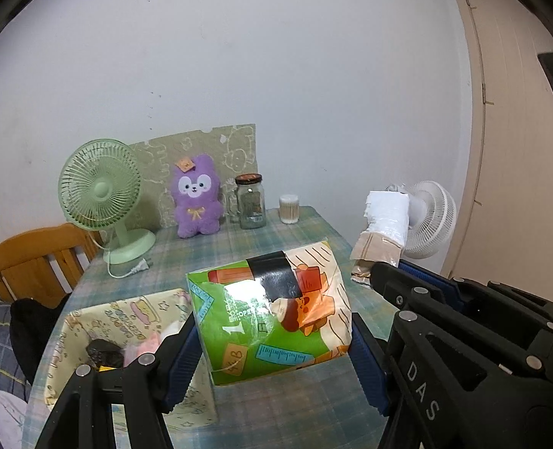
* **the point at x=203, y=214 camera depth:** 0.604 m.
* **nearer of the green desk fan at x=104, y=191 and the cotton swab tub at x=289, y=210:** The green desk fan.
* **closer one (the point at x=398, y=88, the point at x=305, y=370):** The point at x=305, y=370.
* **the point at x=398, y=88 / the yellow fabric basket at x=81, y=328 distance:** 1.096 m.
